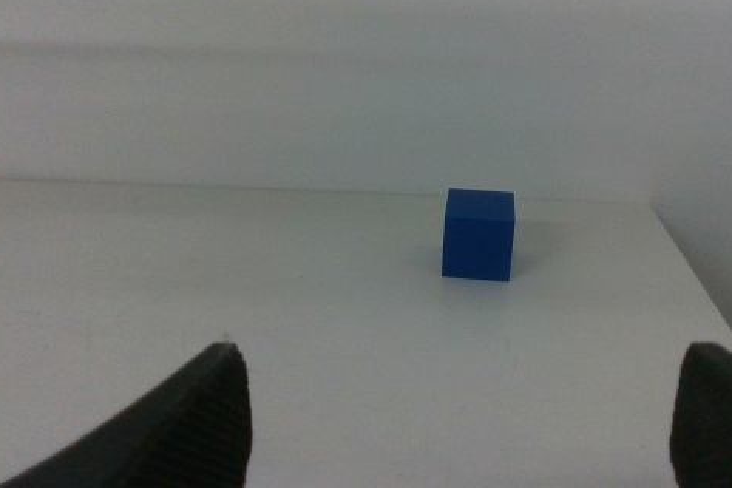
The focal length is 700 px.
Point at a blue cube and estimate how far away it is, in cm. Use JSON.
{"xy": [479, 233], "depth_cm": 49.8}
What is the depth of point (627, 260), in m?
0.558
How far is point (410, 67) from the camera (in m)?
0.605
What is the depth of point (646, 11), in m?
0.582
